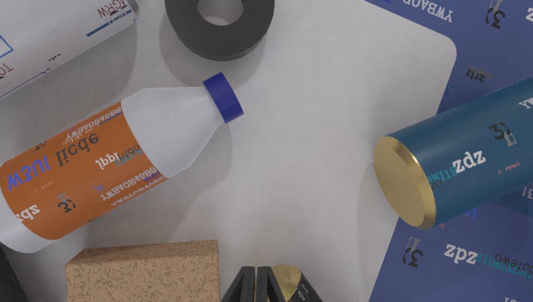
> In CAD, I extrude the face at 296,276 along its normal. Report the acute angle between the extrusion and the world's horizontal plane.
17°.
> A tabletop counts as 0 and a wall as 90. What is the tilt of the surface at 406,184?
90°.
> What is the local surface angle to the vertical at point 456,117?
25°.
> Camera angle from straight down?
8°.
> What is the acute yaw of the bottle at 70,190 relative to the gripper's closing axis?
29°.
